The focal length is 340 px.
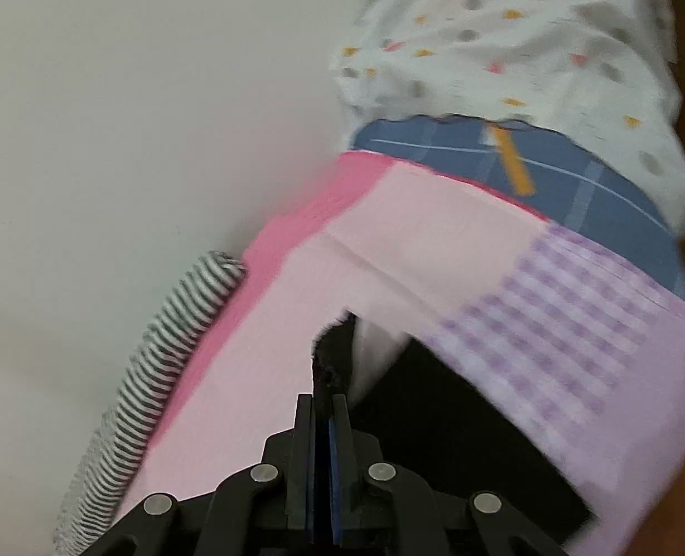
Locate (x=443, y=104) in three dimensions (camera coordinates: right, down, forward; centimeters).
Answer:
(14.3, -24.5, 42.5)

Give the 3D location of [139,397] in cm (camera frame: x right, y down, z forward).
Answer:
(-33.6, 19.2, 47.2)

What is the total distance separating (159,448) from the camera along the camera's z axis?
45.3 cm

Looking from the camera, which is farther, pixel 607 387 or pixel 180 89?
pixel 180 89

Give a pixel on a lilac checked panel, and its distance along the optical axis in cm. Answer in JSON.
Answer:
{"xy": [571, 339], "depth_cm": 20.9}

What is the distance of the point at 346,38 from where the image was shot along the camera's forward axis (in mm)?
593

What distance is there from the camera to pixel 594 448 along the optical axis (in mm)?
139

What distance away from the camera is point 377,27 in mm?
546

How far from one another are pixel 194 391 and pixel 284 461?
446mm

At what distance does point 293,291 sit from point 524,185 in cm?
29.1

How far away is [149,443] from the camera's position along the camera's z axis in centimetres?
48.6

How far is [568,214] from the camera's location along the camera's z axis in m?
0.27

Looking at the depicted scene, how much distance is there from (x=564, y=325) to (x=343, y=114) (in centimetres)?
57.3

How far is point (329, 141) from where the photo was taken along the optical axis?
2.138 ft

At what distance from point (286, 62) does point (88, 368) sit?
28.00 inches

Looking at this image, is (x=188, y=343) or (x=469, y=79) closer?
(x=469, y=79)

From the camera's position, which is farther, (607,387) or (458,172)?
(458,172)

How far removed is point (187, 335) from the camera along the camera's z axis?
19.56 inches
